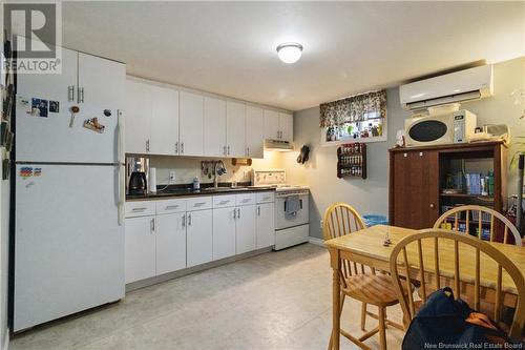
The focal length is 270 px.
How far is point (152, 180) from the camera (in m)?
3.186
